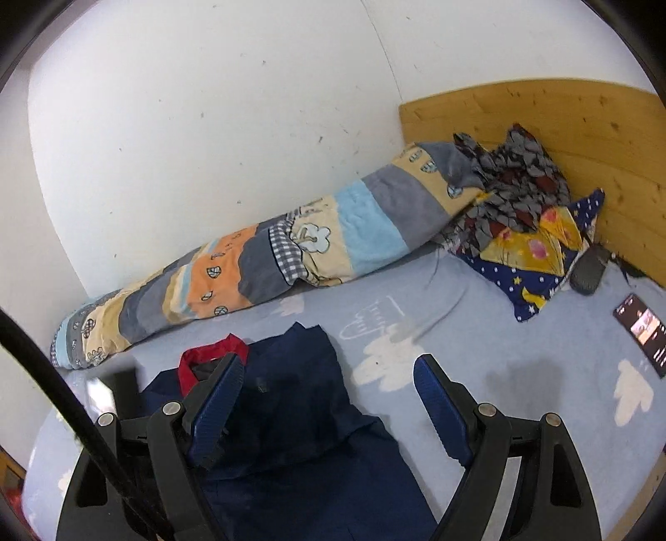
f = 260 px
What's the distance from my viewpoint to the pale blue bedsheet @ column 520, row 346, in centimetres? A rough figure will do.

30

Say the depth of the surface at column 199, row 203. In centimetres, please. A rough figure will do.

98

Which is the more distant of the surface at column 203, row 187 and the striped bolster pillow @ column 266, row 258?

surface at column 203, row 187

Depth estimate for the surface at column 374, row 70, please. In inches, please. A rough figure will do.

33

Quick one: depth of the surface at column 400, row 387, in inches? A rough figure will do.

13

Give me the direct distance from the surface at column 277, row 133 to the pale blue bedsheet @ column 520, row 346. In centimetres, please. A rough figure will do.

109

